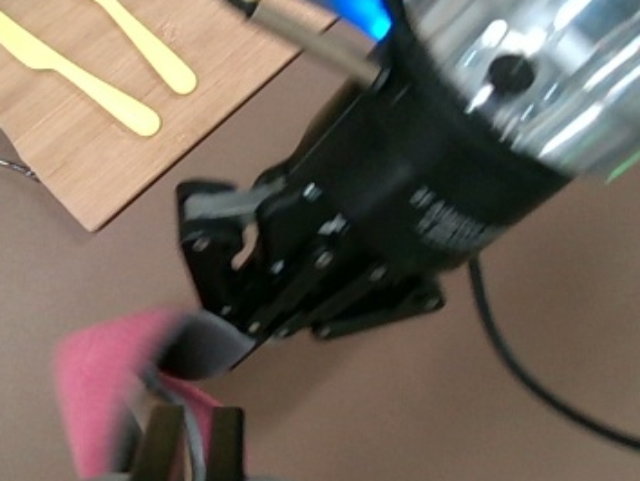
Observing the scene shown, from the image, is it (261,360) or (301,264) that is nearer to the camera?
(301,264)

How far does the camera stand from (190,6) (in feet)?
1.886

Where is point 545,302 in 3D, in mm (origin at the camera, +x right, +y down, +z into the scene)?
(199, 54, 658)

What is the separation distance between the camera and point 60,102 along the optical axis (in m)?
0.533

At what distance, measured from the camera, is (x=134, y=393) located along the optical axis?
191mm

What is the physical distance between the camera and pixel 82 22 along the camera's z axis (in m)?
0.543

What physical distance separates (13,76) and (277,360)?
1.019 feet

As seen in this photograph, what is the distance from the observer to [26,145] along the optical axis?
52.3 cm

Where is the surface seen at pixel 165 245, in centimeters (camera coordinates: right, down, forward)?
(-12.5, 0.3, 55.8)

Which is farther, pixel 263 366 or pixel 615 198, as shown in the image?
pixel 615 198

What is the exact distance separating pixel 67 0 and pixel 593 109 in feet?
1.505

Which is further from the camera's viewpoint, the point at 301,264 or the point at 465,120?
the point at 301,264

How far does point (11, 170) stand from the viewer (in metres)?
0.525

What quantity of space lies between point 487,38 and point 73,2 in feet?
1.405

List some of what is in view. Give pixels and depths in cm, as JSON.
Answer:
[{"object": "cloth", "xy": [94, 380], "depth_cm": 20.3}]

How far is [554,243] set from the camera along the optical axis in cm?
66.8

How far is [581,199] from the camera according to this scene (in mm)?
683

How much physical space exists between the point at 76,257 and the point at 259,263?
286mm
